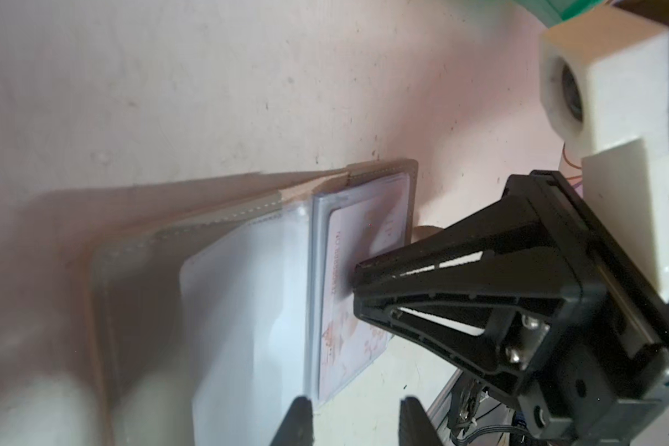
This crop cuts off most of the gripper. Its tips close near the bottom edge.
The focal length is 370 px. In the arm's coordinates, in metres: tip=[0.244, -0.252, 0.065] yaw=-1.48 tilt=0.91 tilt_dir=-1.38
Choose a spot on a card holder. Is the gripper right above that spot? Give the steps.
Card holder: pixel (143, 321)
Where the gripper would land: (225, 333)
Error right in the image ≈ -0.022 m
Error up in the image ≈ 0.018 m
Image right, in the arm's axes = (cos(yaw), sin(yaw)) = (cos(-1.48), sin(-1.48)) = (0.091, -0.996)
Image up, in the arm's axes = (-sin(yaw), cos(yaw)) = (0.996, 0.091)
Move = error right · image right + error up · image up = -0.022 · (0.091, -0.996) + 0.018 · (0.996, 0.091) = (0.016, 0.024) m
Target = tip + move = (0.244, -0.252) + (0.016, 0.024) = (0.260, -0.228) m
Length of the move = √(0.016² + 0.024²) = 0.029 m
Lined up (within 0.02 m)? 0.029 ≥ 0.02, so no
